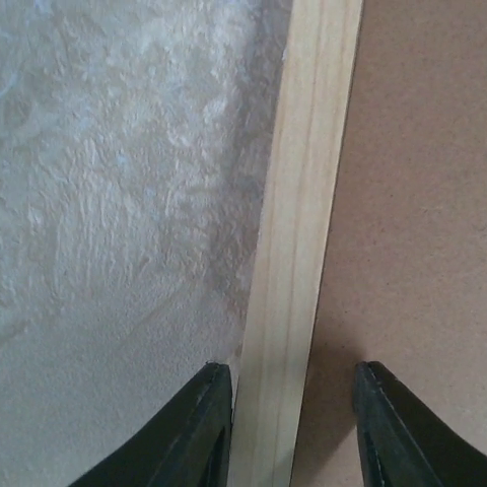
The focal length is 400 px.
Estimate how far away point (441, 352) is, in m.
0.101
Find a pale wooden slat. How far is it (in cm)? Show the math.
Pixel: (322, 40)
Edge pixels: (258, 237), (323, 247)
Size in pixels = sqrt((323 - 258)**2 + (247 - 237)**2) = 66 px
Actual size ~ 1.5 cm
Distance = focal length * actual size / size in pixels = 400 * 1.5 / 66 = 9.1 cm
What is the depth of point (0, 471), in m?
0.108
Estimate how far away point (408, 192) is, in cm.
9.9
